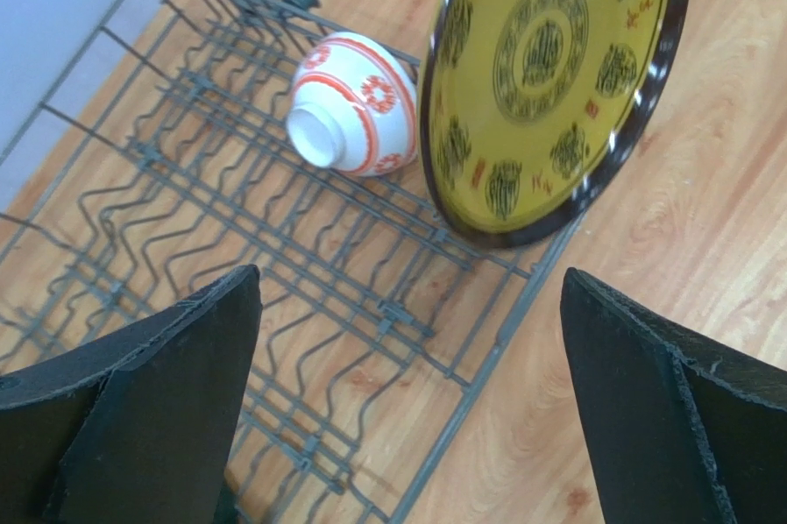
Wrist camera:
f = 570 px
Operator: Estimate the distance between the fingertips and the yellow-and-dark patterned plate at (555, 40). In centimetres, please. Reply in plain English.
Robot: Straight-line range from the fingertips to the yellow-and-dark patterned plate at (555, 40): 11.6 centimetres.
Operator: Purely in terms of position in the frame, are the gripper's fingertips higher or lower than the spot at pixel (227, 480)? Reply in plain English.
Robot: In the frame, the gripper's fingertips appear higher than the spot at pixel (227, 480).
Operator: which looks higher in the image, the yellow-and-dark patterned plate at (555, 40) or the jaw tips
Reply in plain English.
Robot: In the image, the yellow-and-dark patterned plate at (555, 40) appears higher than the jaw tips.
